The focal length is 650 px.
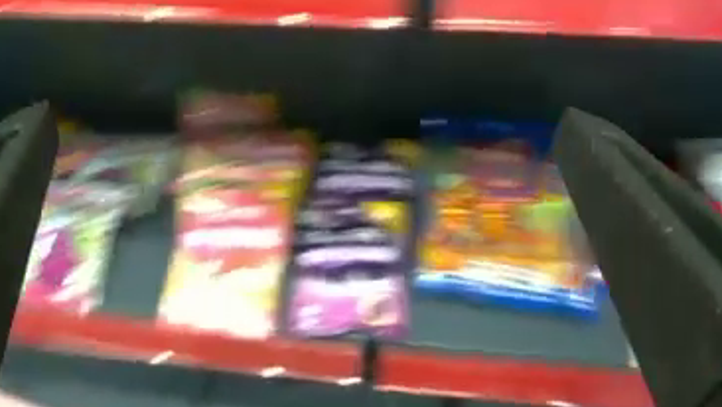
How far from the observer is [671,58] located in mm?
715

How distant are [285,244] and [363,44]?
0.773 ft

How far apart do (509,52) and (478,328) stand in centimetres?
29.3

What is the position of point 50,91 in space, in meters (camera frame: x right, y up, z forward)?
(-0.397, 0.141, 0.768)

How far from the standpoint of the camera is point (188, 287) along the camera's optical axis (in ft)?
2.07

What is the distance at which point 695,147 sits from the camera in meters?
0.76

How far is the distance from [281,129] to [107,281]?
0.27 metres

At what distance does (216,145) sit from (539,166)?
36.3cm

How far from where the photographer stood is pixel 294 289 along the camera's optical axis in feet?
2.09

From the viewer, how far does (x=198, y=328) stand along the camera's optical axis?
0.61m

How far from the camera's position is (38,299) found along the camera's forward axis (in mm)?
613

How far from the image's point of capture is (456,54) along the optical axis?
2.344 ft

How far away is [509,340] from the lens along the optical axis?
633 millimetres

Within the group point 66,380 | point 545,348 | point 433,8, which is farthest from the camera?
point 66,380

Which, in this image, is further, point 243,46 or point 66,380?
point 66,380

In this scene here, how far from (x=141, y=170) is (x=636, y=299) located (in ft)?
2.25

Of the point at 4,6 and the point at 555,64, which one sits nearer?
the point at 4,6

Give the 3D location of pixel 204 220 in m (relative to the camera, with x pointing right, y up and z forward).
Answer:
(-0.164, -0.018, 0.659)

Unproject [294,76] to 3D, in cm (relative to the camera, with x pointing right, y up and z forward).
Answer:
(-7.8, 14.8, 74.0)

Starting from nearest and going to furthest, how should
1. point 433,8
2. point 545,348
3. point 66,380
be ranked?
1. point 433,8
2. point 545,348
3. point 66,380

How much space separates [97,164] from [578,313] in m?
0.54

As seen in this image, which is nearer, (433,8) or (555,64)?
(433,8)

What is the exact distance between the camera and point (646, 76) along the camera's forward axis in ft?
2.41
